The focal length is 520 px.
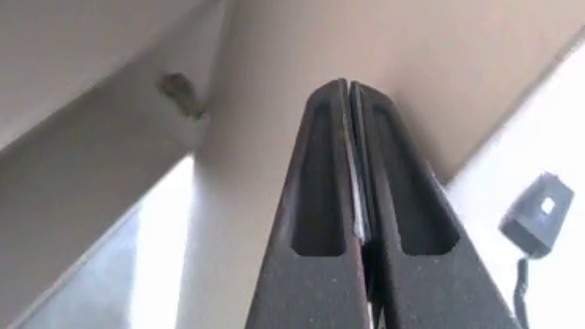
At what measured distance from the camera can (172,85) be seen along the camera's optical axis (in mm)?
613

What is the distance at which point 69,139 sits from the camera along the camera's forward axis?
2.014 feet

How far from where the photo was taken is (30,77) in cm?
33.8

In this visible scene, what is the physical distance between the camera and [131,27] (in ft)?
1.31

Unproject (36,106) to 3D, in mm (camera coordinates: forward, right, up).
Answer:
(329, -162, 38)

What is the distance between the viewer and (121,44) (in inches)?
15.17

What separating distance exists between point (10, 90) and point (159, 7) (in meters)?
0.15

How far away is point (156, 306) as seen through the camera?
26.57 inches

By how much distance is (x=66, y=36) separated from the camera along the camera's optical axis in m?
0.37

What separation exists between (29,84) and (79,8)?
0.09 meters

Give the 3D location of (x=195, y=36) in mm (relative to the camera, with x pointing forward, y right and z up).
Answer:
(554, -105, 140)

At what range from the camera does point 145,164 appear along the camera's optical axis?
0.64 metres

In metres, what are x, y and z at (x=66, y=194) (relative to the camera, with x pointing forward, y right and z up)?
(0.580, -0.250, -0.032)

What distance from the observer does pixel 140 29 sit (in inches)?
15.89
